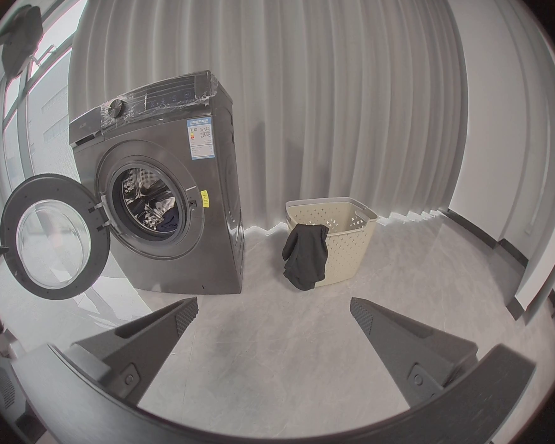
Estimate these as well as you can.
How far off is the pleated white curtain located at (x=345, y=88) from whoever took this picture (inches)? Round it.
30 inches

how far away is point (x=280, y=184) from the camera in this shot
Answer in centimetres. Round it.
111 centimetres

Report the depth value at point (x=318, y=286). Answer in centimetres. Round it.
76 centimetres

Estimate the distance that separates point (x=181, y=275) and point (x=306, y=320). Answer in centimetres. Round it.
55 centimetres

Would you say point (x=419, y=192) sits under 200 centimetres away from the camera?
yes

